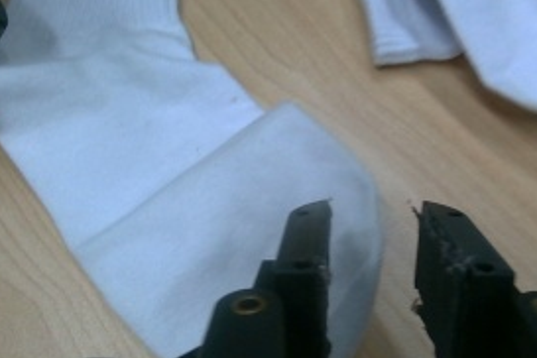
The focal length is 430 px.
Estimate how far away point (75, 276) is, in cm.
13.5
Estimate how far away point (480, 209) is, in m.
0.151
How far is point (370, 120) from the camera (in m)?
0.166
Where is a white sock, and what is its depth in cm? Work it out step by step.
Position in the image: (172, 174)
Edge pixels: (88, 272), (252, 101)
Size in pixels = √((252 - 88)² + (272 - 101)²) = 237 px
Real size ≈ 8.2 cm
Depth = focal length × real size / size in pixels = 430 × 8.2 / 237 = 14.9 cm
